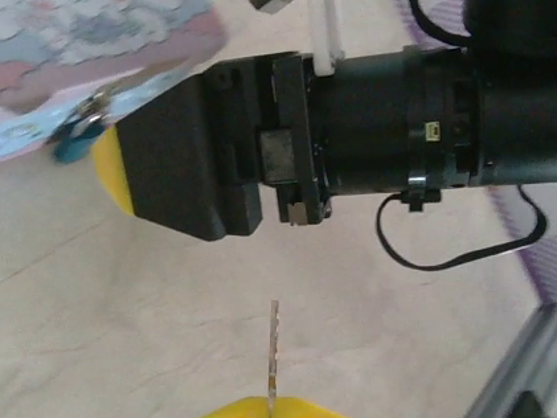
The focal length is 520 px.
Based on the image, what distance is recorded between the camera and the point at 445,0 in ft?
2.349

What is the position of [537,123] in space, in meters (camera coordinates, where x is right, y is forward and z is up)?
(0.089, 0.181, 0.029)

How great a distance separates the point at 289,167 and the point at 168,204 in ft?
0.154

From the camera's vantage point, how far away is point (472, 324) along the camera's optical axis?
525mm

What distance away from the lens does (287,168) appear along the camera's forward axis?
0.602 feet

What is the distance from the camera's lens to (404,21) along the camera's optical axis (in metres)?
0.689

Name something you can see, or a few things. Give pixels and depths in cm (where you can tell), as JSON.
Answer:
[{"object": "small blue-bodied padlock", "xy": [76, 139], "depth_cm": 27.2}, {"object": "pale blue rectangular tin", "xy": [24, 31], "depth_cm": 21.5}, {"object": "thin metal key", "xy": [274, 347]}]

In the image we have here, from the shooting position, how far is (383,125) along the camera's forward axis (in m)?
0.192

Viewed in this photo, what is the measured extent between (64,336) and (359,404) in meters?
0.221

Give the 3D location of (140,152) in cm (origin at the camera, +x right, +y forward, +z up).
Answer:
(-5.0, 18.9, 2.0)

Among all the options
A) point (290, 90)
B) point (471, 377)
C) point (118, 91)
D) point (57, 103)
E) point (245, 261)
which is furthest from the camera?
point (471, 377)

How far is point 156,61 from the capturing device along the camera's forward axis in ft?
0.854

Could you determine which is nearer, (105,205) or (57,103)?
(57,103)

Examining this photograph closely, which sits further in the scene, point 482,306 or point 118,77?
point 482,306

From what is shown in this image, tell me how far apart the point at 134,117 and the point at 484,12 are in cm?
12.1

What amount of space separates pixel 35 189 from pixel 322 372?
0.222 m

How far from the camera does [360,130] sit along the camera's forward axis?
194 millimetres

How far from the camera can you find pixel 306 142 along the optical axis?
0.176m
